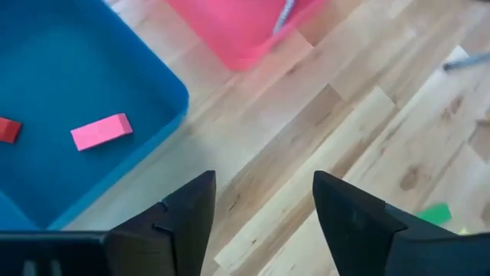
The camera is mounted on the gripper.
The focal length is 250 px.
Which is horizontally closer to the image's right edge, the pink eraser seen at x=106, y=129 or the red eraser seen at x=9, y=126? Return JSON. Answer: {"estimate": "the pink eraser"}
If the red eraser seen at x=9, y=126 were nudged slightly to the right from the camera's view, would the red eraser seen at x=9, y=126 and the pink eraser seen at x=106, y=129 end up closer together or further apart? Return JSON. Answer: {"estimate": "closer together"}
